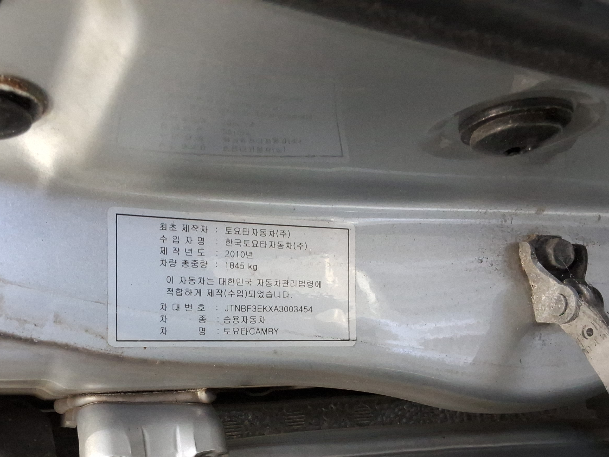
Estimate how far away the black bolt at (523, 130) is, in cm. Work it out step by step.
Edge pixels: (460, 140), (573, 112)
Physical span ≈ 3.4 cm
Span in the image = √((573 − 460)² + (140 − 112)²) = 116 px
Focal length ≈ 690 px
Depth = focal length × physical span / span in the image = 690 × 3.4 / 116 = 20.2 cm
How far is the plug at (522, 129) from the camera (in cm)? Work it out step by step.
Edge pixels: (461, 140), (573, 112)
Physical span ≈ 3.4 cm
Span in the image = √((573 − 461)² + (140 − 112)²) = 115 px
Depth = focal length × physical span / span in the image = 690 × 3.4 / 115 = 20.4 cm
